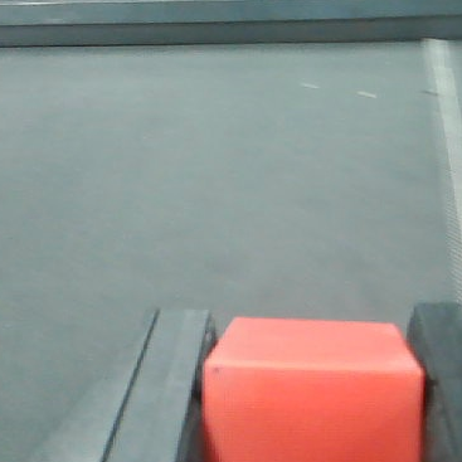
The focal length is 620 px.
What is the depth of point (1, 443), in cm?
44.1
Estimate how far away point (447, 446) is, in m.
0.081
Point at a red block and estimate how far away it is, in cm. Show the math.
Pixel: (314, 400)
Opposite edges: (203, 409), (421, 409)
Apparent size = 421 - 203 = 218 px
Actual size ≈ 3.2 cm
Depth = focal length × actual size / apparent size = 620 × 3.2 / 218 = 9.1 cm
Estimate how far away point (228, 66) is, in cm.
100.8
